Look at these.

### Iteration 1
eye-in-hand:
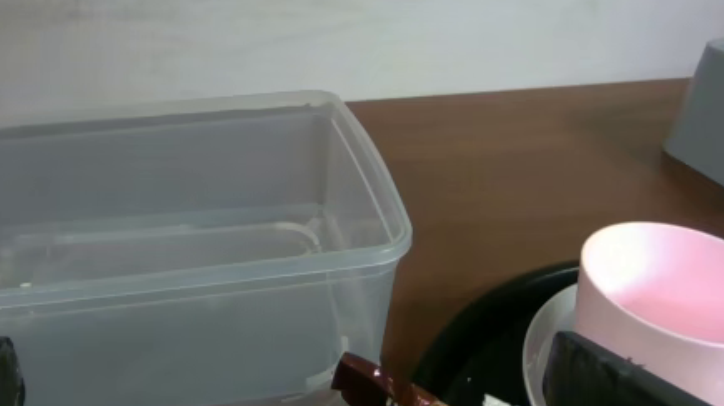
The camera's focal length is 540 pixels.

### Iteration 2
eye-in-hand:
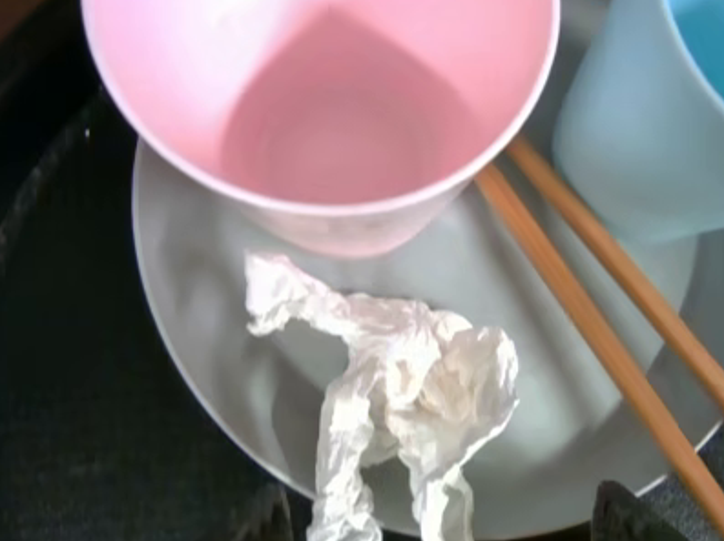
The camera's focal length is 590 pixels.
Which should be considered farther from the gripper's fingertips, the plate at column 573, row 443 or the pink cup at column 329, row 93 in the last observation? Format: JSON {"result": "pink cup"}
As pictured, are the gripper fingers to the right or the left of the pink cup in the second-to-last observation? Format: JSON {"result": "left"}
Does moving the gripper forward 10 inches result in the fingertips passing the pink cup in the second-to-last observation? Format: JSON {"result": true}
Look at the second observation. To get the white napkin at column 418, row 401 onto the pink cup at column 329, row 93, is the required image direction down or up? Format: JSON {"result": "up"}
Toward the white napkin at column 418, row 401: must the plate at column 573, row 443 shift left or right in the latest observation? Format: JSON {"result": "left"}
